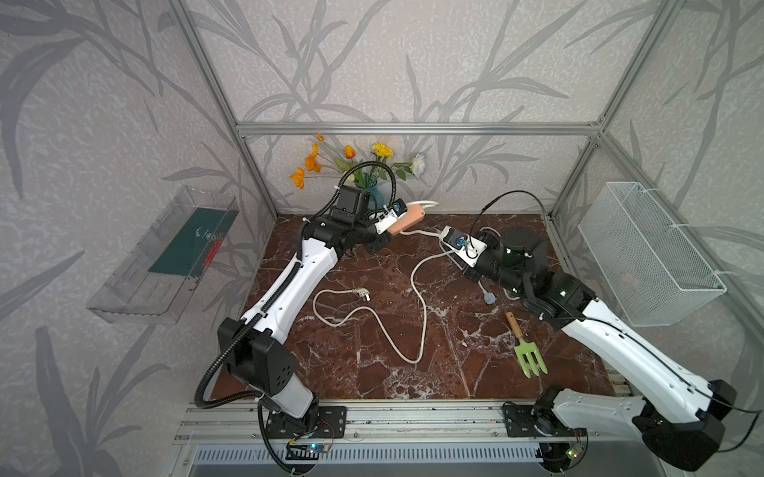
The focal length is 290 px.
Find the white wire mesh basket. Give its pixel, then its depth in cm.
(660, 283), 62.6 cm
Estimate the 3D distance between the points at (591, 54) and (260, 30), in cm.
90.4
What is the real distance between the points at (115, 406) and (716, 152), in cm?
136.0
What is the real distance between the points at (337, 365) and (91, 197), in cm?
66.1
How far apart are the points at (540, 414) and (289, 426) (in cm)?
58.1
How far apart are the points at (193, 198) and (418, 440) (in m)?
0.861
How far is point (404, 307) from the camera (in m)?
0.964
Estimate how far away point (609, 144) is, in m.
0.916
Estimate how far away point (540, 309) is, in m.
0.465
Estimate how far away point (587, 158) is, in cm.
103.1
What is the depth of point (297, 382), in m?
0.583
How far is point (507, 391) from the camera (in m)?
0.805
